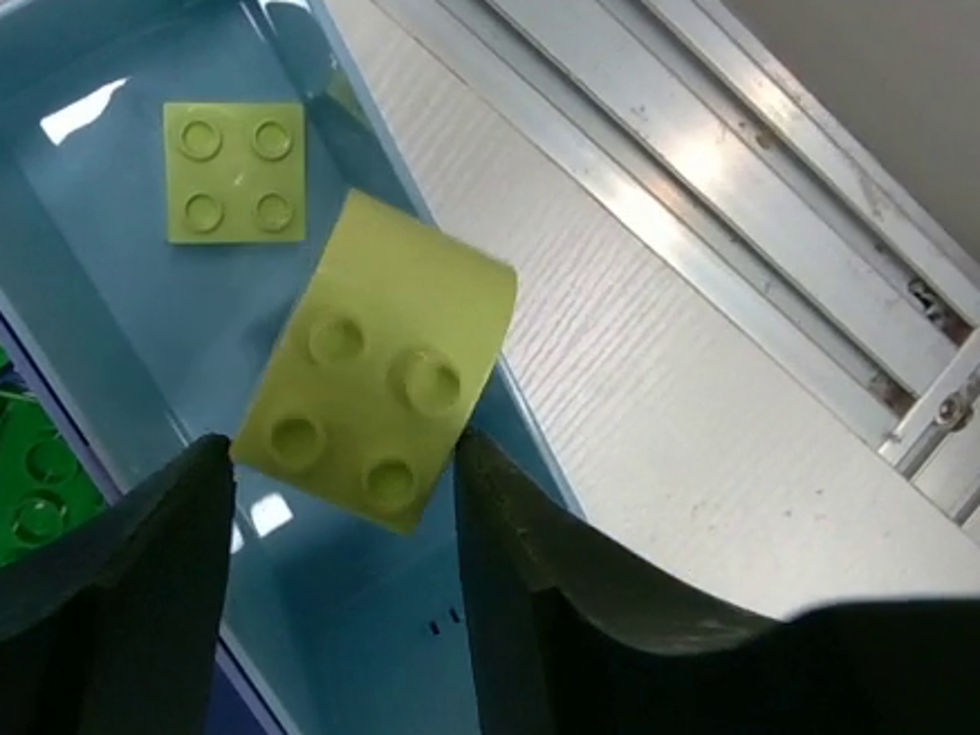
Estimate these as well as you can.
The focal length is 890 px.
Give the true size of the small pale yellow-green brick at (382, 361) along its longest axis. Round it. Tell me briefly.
I make the small pale yellow-green brick at (382, 361) about 0.04 meters.
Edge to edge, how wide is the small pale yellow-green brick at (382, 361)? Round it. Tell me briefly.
Looks like 0.03 meters.
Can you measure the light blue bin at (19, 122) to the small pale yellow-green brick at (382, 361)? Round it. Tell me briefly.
Best guess: 0.13 meters.
